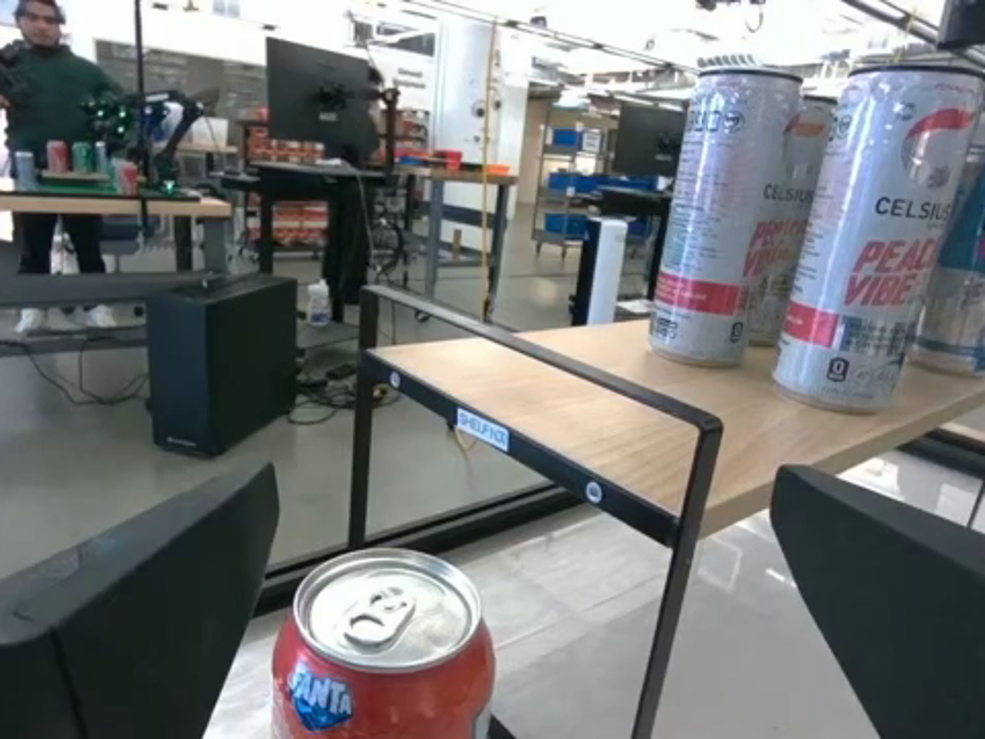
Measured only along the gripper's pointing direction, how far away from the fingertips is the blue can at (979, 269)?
Around 30.8 centimeters to go.
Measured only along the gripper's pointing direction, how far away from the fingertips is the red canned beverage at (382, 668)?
Around 3.7 centimeters to go.
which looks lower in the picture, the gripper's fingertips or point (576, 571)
In the picture, point (576, 571) appears lower than the gripper's fingertips.
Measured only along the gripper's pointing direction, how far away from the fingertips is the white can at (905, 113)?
Around 21.7 centimeters to go.
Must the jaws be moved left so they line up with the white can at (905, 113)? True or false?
false
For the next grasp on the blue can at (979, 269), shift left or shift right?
Right.
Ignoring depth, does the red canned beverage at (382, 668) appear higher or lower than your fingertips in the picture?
The red canned beverage at (382, 668) is lower in the picture.
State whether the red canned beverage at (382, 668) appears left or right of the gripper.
My answer: left.
